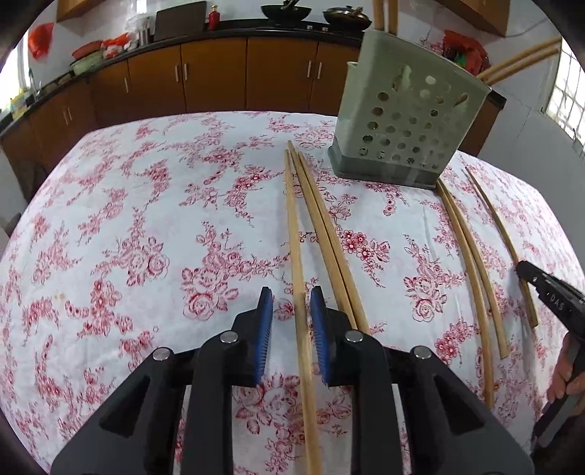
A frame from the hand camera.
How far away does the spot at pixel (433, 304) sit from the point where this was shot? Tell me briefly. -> In this image, the depth of the spot at pixel (433, 304) is roughly 0.135 meters.
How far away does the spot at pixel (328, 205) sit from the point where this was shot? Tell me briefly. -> In this image, the depth of the spot at pixel (328, 205) is roughly 0.184 meters.
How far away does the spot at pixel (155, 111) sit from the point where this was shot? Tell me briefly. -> In this image, the depth of the spot at pixel (155, 111) is roughly 1.078 meters.
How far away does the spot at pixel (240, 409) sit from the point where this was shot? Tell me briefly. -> In this image, the depth of the spot at pixel (240, 409) is roughly 0.089 meters.
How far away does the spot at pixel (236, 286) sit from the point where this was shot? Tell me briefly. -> In this image, the depth of the spot at pixel (236, 286) is roughly 0.132 meters.
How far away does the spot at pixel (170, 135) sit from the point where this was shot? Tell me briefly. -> In this image, the depth of the spot at pixel (170, 135) is roughly 0.233 meters.
